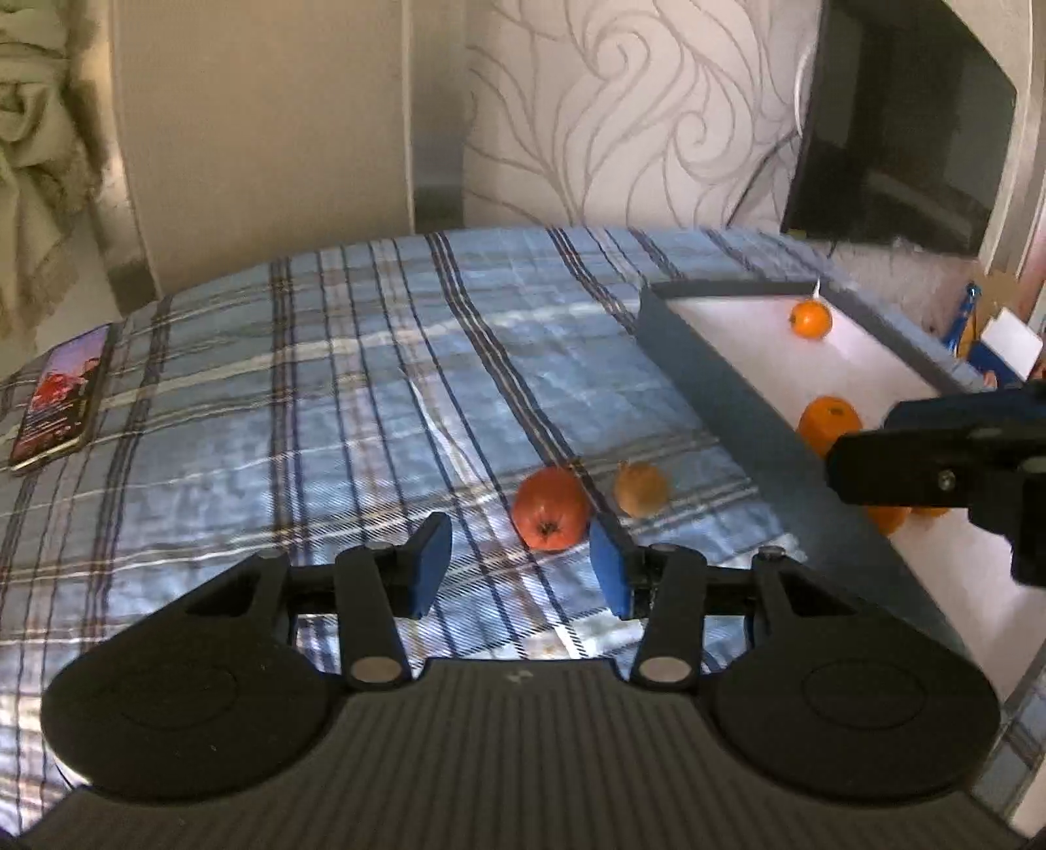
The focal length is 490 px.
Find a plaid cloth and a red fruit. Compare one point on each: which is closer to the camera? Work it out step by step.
Plaid cloth: at (314, 403), depth: about 25.2 cm
Red fruit: at (550, 509), depth: about 17.7 cm
Depths: 17.7 < 25.2
Answer: red fruit
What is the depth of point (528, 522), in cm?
17.8
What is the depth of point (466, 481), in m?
0.214
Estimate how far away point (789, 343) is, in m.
0.314
